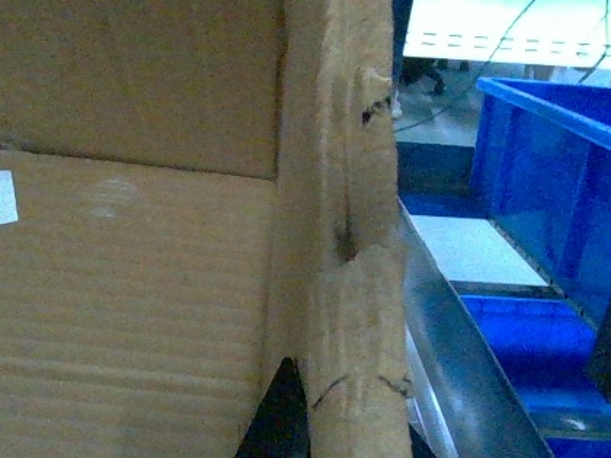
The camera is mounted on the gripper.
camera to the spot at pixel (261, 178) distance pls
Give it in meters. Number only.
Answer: 0.289
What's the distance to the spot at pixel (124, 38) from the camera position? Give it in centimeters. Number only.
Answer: 21.1
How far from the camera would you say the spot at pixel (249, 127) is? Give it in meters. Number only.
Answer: 0.258
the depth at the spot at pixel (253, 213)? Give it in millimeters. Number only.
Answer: 279
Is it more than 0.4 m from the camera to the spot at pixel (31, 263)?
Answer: no
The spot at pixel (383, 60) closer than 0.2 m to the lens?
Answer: yes
